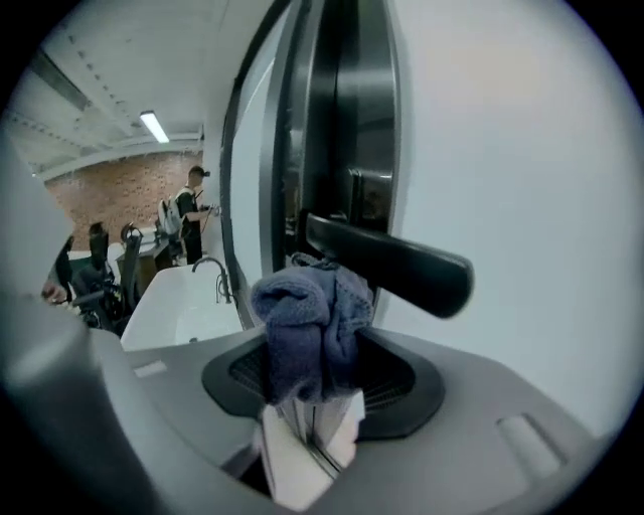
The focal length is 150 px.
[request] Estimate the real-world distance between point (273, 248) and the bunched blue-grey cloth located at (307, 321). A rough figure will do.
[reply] About 0.14 metres
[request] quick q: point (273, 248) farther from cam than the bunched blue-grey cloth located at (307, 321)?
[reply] Yes
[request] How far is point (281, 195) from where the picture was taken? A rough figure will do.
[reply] About 0.18 metres
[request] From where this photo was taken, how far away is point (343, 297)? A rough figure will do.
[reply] About 0.09 metres
